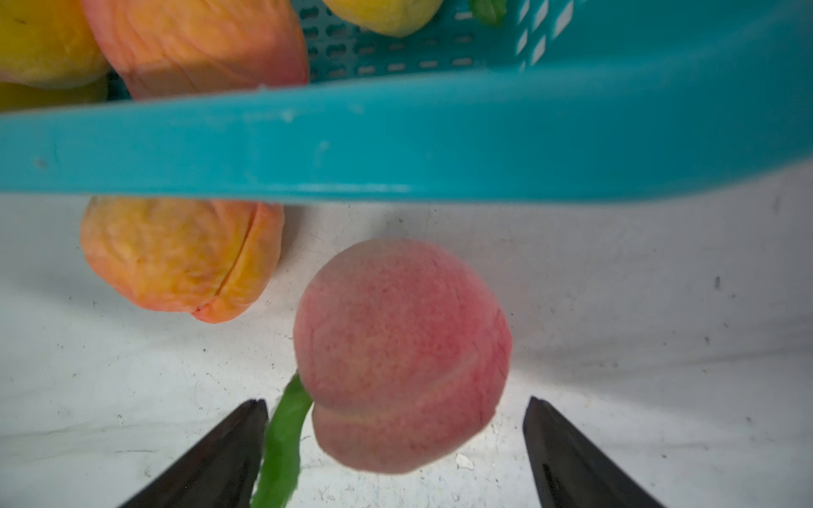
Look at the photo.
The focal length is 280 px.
Relative to the jaws, the side-to-side position of the green leaf @ (280, 457) is 4 centimetres to the left.
In gripper coordinates, the vertical delta from the gripper's pointing axis to the reddish peach @ (402, 334) is 3 centimetres up.
